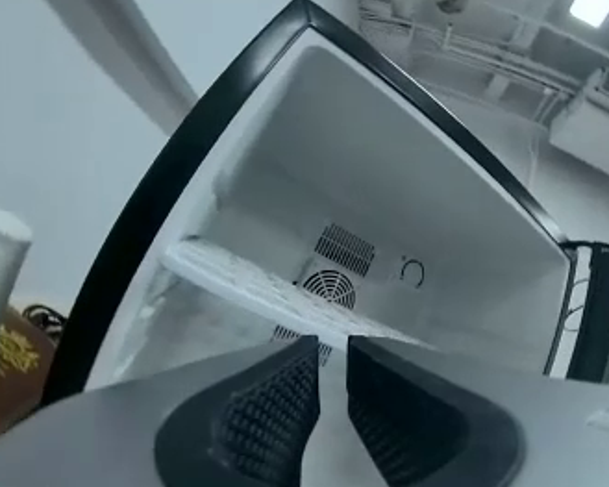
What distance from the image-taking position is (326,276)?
37.7cm

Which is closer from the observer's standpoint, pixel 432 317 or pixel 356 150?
pixel 356 150

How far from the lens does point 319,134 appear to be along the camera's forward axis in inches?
9.65

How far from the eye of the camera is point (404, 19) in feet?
4.922

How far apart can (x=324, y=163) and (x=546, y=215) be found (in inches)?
9.70

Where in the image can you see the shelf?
(237, 282)

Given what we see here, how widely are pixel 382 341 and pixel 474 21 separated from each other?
7.218 feet

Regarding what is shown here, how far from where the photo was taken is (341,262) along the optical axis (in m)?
0.390

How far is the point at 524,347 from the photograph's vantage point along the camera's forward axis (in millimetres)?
263

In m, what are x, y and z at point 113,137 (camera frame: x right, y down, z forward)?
(-0.604, -0.312, 0.757)

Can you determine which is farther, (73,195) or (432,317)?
(73,195)

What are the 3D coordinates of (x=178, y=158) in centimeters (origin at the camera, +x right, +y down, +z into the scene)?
(-6.4, -4.1, 13.1)

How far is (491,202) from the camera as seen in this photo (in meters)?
0.219

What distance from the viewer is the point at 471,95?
187.0 centimetres

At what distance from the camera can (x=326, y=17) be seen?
5.96 inches

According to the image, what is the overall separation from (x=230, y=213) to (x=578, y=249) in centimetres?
43.0

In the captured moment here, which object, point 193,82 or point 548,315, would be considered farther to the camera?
point 193,82

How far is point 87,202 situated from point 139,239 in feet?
2.952
